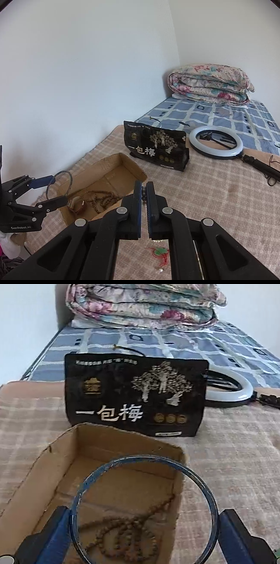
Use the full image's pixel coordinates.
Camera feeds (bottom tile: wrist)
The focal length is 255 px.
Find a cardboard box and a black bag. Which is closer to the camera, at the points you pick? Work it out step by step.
Cardboard box: at (43, 474), depth ≈ 30.6 cm
Black bag: at (136, 398), depth ≈ 41.7 cm
Comparison: 30.6 < 41.7
Closer: cardboard box
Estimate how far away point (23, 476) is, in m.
0.356
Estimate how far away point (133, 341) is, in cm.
92.6
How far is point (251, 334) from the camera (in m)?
1.603
